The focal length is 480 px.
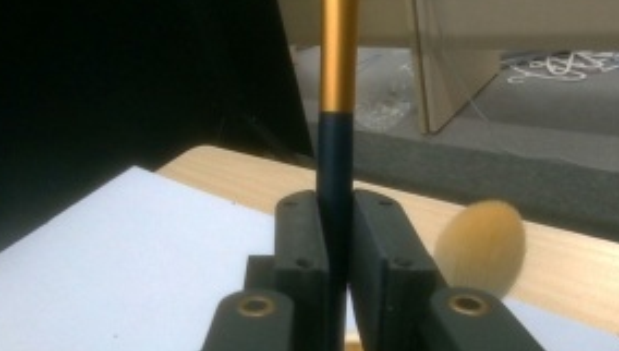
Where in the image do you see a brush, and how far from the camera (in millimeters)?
[334,99], 86 millimeters

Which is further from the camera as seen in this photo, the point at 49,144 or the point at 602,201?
the point at 602,201

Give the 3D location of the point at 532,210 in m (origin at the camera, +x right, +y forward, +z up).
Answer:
(0.656, 1.418, -0.104)

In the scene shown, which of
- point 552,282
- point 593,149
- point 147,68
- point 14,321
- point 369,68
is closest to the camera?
point 552,282

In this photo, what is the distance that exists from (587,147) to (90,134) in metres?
1.517

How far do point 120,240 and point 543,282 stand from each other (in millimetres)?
369

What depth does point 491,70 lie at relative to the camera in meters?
2.123

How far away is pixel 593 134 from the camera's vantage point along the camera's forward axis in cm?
166.4

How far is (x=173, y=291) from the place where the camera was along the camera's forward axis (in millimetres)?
377

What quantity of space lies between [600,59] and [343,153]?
2.433 m

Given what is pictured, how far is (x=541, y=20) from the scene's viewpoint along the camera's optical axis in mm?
1533

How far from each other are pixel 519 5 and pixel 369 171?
28.42 inches

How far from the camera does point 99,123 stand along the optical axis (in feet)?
3.308

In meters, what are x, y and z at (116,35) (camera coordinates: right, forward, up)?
(-0.424, 1.033, 0.306)

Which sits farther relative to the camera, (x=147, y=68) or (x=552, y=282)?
(x=147, y=68)

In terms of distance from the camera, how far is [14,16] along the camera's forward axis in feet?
2.701

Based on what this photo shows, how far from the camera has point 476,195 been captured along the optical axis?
153.1 centimetres

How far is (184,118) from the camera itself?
1.256 meters
